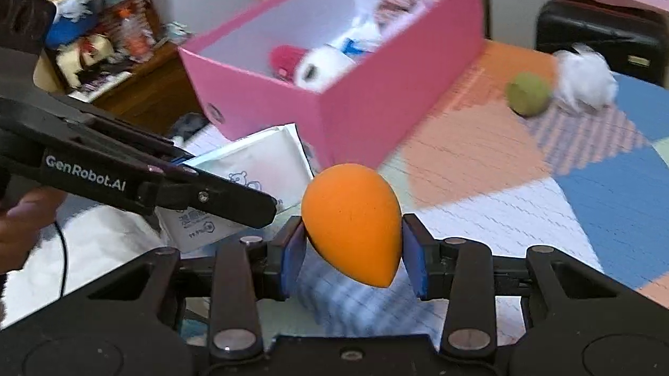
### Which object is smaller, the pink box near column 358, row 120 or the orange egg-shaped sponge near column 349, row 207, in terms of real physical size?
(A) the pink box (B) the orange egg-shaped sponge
B

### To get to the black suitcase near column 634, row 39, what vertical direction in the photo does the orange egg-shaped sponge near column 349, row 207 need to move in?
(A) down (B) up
B

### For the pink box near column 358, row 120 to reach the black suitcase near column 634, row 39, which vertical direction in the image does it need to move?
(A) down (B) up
B

